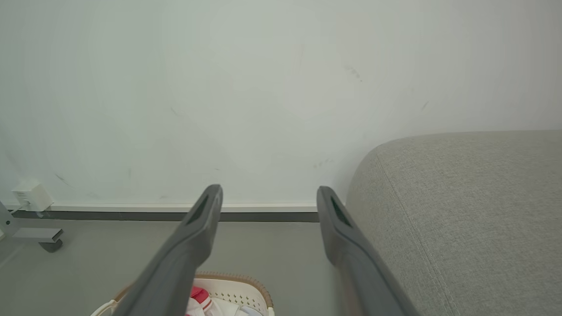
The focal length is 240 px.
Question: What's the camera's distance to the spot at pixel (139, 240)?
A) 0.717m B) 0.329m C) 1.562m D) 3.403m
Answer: A)

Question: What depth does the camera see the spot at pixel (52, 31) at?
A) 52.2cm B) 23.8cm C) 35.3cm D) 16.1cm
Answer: A)

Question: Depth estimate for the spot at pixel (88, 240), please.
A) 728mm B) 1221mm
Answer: A)

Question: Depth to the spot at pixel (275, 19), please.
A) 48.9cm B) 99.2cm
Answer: A)

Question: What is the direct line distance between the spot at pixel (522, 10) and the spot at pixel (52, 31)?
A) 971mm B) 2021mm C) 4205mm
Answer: A)

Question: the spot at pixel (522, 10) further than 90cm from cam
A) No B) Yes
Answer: A)

